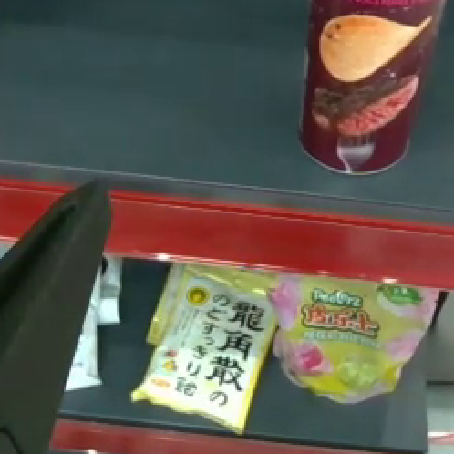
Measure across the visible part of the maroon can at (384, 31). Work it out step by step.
True size ≈ 5.8 cm
Opposite edges: (310, 26), (435, 35)
Apparent size = sqrt((435 - 310)^2 + (35 - 26)^2) = 125 px
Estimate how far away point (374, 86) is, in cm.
29.2
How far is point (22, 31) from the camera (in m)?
0.42
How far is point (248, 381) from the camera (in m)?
0.69
